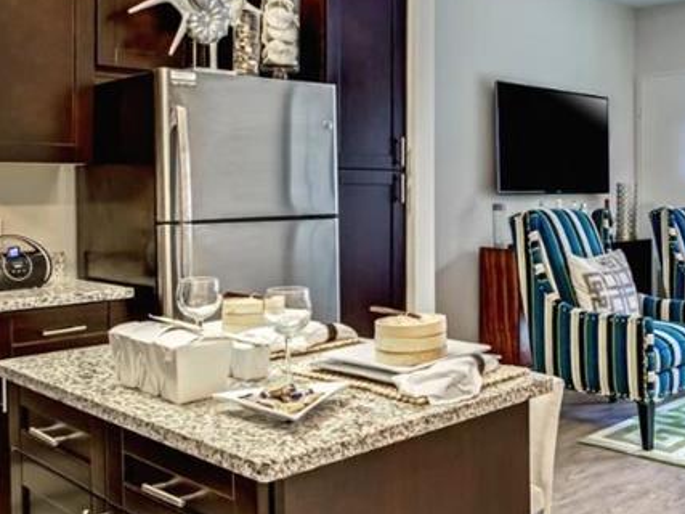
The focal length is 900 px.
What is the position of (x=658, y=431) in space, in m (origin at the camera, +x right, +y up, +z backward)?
(1.61, -0.90, -4.41)

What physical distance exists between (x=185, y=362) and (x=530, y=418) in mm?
726

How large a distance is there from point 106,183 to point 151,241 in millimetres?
410

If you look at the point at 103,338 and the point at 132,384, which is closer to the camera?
the point at 132,384

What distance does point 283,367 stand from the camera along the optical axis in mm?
2026

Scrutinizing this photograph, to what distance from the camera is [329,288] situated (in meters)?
3.78

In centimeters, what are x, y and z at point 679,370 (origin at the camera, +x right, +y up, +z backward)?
(166, -56, -425)

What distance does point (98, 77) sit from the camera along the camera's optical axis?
3633 mm

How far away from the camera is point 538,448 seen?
201 cm

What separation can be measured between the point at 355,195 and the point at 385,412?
2.48 meters

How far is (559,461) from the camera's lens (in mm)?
4074

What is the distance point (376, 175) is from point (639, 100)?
12.1 ft

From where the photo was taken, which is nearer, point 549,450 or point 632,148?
point 549,450

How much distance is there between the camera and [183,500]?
1.59m

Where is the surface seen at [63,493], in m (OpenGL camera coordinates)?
(-0.56, -0.49, -2.01)

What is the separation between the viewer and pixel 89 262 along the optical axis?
375 cm

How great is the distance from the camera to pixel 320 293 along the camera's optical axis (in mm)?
3748

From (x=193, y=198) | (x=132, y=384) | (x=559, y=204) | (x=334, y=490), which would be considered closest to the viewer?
(x=334, y=490)

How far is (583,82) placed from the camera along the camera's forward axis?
6.49 m

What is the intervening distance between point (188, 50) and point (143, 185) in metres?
0.74

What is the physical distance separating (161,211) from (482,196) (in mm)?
2928

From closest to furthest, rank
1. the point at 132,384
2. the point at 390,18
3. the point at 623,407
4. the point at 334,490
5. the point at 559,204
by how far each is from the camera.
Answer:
the point at 334,490, the point at 132,384, the point at 390,18, the point at 623,407, the point at 559,204
